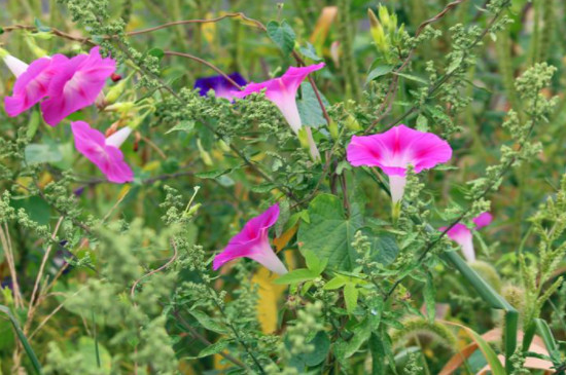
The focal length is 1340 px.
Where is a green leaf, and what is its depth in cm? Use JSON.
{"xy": [330, 231], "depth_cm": 76.2}
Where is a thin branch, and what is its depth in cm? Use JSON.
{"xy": [193, 21], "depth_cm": 82.4}
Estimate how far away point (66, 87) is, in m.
0.821
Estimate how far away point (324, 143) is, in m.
0.775
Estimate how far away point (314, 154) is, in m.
0.762
